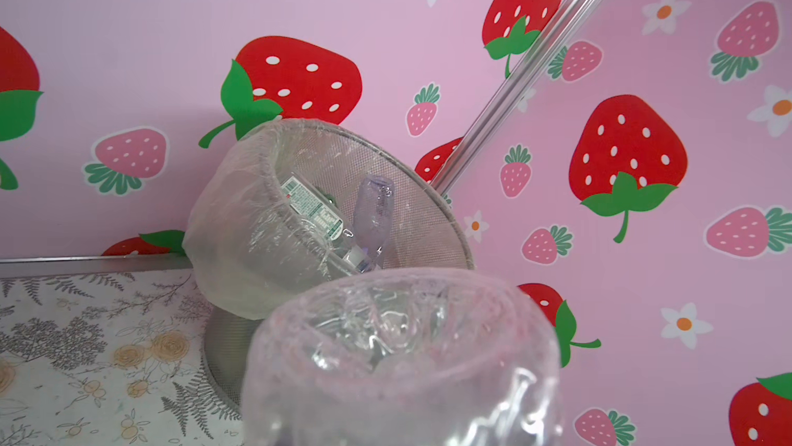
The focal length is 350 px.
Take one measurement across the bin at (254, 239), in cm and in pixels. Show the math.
Physical size ≈ 28.0 cm
Edges: (203, 294), (410, 170)
Apparent size = √((410 − 203)² + (294 − 170)²) = 241 px
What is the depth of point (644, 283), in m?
0.573
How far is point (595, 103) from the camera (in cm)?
60.8
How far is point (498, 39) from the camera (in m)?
0.602
